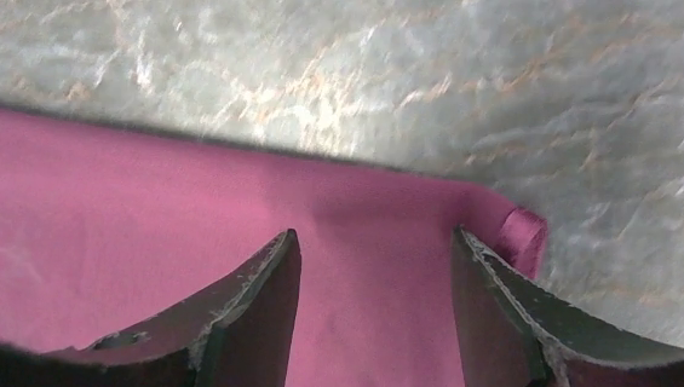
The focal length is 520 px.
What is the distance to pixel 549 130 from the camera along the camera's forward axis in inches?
5.35

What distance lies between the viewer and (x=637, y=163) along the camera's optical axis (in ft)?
0.428

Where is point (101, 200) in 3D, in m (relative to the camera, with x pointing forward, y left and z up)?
(0.193, 0.086, -0.002)

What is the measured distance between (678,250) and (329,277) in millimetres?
100

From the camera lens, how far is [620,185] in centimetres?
13.3

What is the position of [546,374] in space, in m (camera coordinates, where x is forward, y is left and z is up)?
(0.065, -0.026, -0.023)

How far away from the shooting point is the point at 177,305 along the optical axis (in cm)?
9.6

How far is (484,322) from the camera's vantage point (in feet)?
0.332

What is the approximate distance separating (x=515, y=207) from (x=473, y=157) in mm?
18

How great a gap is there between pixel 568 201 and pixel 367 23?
0.074 metres

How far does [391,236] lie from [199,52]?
0.083m

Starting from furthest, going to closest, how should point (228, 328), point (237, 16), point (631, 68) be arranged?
point (237, 16) > point (631, 68) > point (228, 328)

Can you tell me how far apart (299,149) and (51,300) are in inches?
5.02

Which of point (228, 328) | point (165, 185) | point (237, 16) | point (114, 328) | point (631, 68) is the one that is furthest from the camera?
point (114, 328)

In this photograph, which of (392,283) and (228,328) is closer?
(228,328)

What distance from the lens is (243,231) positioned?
0.176 m

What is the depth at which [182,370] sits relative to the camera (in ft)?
0.209

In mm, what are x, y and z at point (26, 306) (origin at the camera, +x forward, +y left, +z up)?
(222, 128, -46)

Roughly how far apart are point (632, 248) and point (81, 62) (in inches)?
7.22

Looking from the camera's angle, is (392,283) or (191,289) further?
(191,289)

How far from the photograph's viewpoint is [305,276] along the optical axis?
172 mm

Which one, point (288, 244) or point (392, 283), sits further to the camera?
point (392, 283)

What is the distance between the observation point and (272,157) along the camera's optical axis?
16.6 cm
